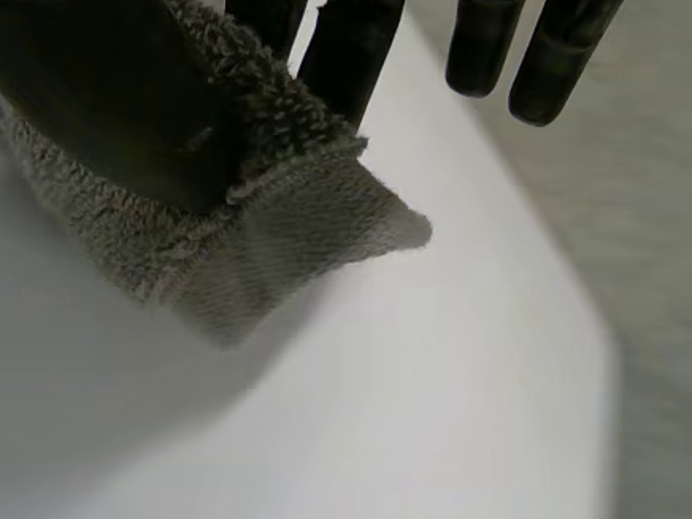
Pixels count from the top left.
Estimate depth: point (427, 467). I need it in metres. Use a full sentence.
Point (427, 467) is at a depth of 0.272 m.
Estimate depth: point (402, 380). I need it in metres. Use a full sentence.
Point (402, 380) is at a depth of 0.280 m.
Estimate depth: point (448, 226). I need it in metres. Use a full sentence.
Point (448, 226) is at a depth of 0.413 m.
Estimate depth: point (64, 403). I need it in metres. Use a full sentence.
Point (64, 403) is at a depth of 0.151 m.
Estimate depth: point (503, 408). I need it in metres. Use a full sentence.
Point (503, 408) is at a depth of 0.358 m.
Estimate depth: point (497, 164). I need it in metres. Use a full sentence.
Point (497, 164) is at a depth of 0.615 m.
